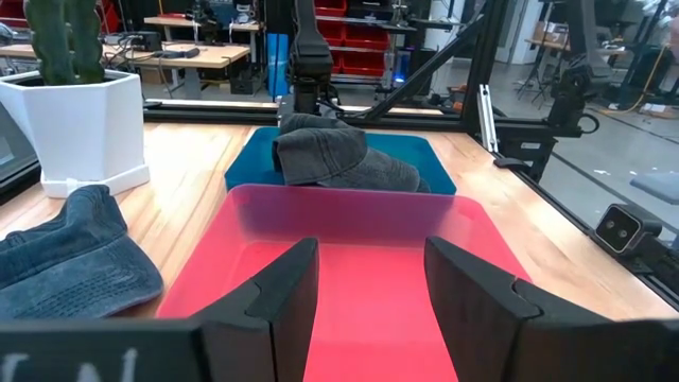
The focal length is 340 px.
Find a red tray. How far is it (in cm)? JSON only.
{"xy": [368, 37], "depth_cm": 355.3}
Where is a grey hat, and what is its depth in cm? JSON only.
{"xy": [324, 157], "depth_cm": 35.4}
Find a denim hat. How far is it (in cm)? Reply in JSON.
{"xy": [79, 272], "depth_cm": 27.1}
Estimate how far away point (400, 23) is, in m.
3.48
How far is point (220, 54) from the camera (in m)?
2.15
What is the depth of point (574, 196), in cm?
234.5
